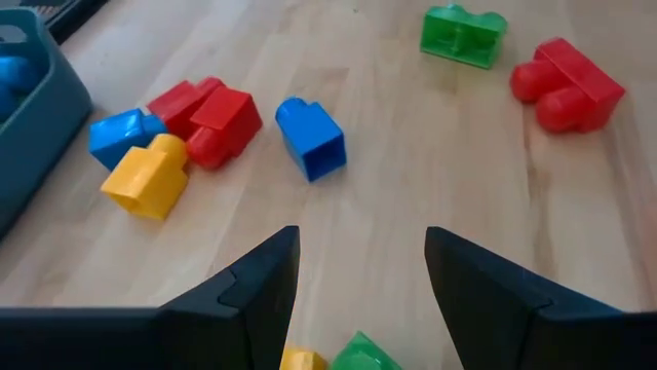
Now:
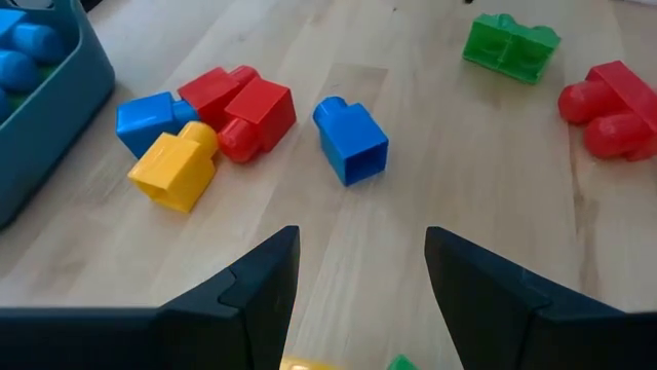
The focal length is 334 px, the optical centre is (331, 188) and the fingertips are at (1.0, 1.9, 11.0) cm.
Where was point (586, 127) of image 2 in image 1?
[536, 105]
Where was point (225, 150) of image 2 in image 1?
[194, 158]
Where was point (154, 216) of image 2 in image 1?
[131, 226]
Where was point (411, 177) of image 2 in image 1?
[372, 167]
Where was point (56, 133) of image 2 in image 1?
[35, 156]
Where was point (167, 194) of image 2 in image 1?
[142, 204]
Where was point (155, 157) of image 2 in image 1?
[126, 170]
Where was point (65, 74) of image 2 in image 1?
[38, 100]
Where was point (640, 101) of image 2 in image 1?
[580, 74]
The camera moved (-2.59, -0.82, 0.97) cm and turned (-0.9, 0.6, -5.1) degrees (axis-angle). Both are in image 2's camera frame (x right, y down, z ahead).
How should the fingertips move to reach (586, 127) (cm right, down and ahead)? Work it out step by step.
Match in image 1: (536, 105)
Lens distortion: small
With the camera's turn undone = (536, 105) rotated by (0.9, -0.6, 5.1) degrees = (539, 118)
Disparity in x = 539 − 586 = -47 px
Pixels from centre = 539 − 331 = 208 px
Depth = (focal length × move right − pixels from centre × move ahead) ÷ disparity = (334 × (-2.59) − 208 × 0.97) ÷ (-47) = (-865.06 − 201.76) ÷ (-47) = -1066.82 ÷ (-47) = 22.7 cm
Right of the camera ≈ 17.6 cm
Down from the camera ≈ -4.2 cm
From the fingertips = (right, down, depth) − fingertips = (17.6, -4.2, 22.7) − (1.0, 1.9, 11.0) = (16.6, -6.1, 11.7) cm
Between the fingers? no
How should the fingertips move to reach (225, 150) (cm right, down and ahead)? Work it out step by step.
Match in image 1: (194, 158)
Lens distortion: small
With the camera's turn undone = (194, 158) rotated by (0.9, -0.6, 5.1) degrees = (193, 140)
Disparity in x = 193 − 225 = -32 px
Pixels from centre = 193 − 331 = -138 px
Depth = (focal length × move right − pixels from centre × move ahead) ÷ disparity = (334 × (-2.59) − (-138) × 0.97) ÷ (-32) = (-865.06 − (-133.86)) ÷ (-32) = -731.2 ÷ (-32) = 22.9 cm
Right of the camera = (x − centre x) × depth ÷ focal length = (225 − 331) × 22.9 ÷ 334 = -7.3 cm
Down from the camera = (y − centre y) × depth ÷ focal length = (150 − 188) × 22.9 ÷ 334 = -2.6 cm
From the fingertips = (right, down, depth) − fingertips = (-7.3, -2.6, 22.9) − (1.0, 1.9, 11.0) = (-8.3, -4.5, 11.9) cm
Between the fingers? no
